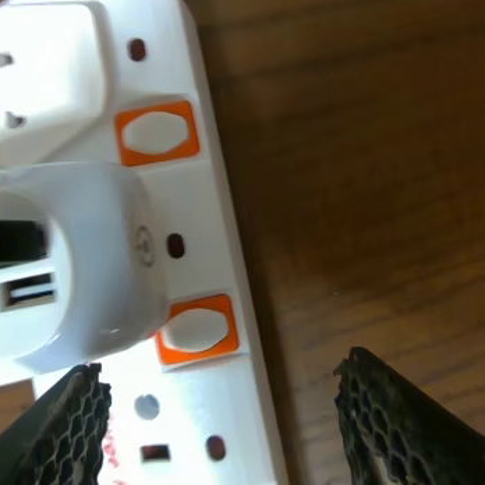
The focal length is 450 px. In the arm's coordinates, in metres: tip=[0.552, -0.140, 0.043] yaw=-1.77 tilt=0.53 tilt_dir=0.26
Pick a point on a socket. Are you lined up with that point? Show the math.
Socket: pixel (211, 222)
Spot straight below the gripper: (231, 366)
Error right in the picture ~ -0.006 m
Error up in the picture ~ 0.039 m
Picture right, in the arm's axes = (cos(yaw), sin(yaw)) = (cos(-1.77), sin(-1.77)) = (-0.198, -0.980)
Picture up, in the arm's axes = (-sin(yaw), cos(yaw)) = (0.980, -0.198)
Move = error right * picture right + error up * picture up = -0.006 * (-0.198, -0.980) + 0.039 * (0.980, -0.198) = (0.039, -0.002) m
Target = tip + move = (0.552, -0.140) + (0.039, -0.002) = (0.591, -0.142) m
Distance to move = sqrt(0.039**2 + (-0.002)**2) = 0.039 m
Lined up (within 0.02 m)? 0.039 >= 0.02, so no
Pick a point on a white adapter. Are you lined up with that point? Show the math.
White adapter: pixel (16, 285)
Spot straight below the gripper: (231, 366)
Error right in the picture ~ -0.039 m
Error up in the picture ~ 0.024 m
Picture right, in the arm's axes = (cos(yaw), sin(yaw)) = (cos(-1.77), sin(-1.77)) = (-0.198, -0.980)
Picture up, in the arm's axes = (-sin(yaw), cos(yaw)) = (0.980, -0.198)
Move = error right * picture right + error up * picture up = -0.039 * (-0.198, -0.980) + 0.024 * (0.980, -0.198) = (0.031, 0.033) m
Target = tip + move = (0.552, -0.140) + (0.031, 0.033) = (0.583, -0.107) m
Distance to move = sqrt(0.031**2 + 0.033**2) = 0.045 m
Lined up (within 0.02 m)? 0.045 >= 0.02, so no
